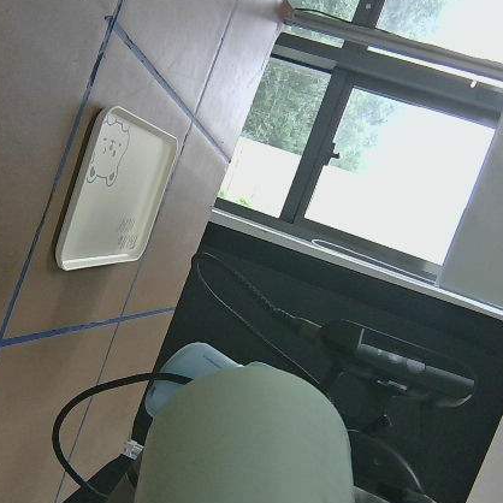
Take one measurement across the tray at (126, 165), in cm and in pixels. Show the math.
Actual size ≈ 22.3 cm
Edges: (95, 265), (141, 120)
Size in pixels = √((141 − 95)² + (265 − 120)²) = 152 px
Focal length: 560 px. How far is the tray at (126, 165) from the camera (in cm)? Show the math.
Distance from the camera = focal length × actual size ÷ size in pixels = 560 × 22.3 ÷ 152 = 82.2 cm
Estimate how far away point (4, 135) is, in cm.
52.8
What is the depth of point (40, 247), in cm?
66.8
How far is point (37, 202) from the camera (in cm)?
62.7
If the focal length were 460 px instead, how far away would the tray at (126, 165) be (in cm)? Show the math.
Distance from the camera = focal length × actual size ÷ size in pixels = 460 × 22.3 ÷ 152 = 67.5 cm
